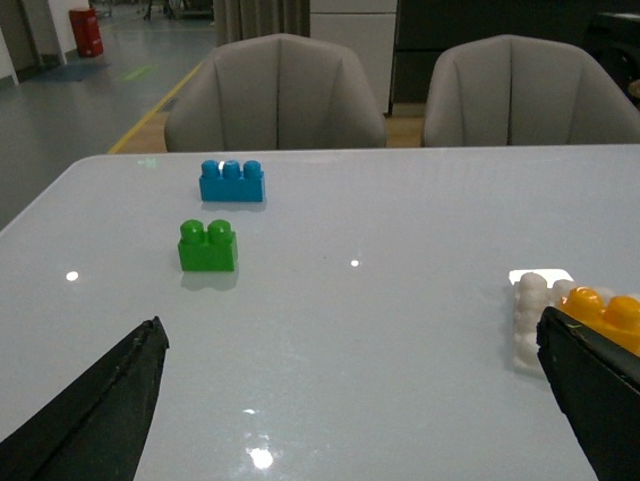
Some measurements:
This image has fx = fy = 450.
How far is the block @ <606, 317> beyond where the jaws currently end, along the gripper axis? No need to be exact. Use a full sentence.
The fingertips would draw level with the block @ <606, 317> after a forward move of 0.22 metres.
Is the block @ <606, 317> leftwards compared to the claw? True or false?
False.
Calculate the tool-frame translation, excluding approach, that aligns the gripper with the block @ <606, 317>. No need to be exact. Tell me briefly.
Shift 0.26 metres to the right and 0.20 metres down.
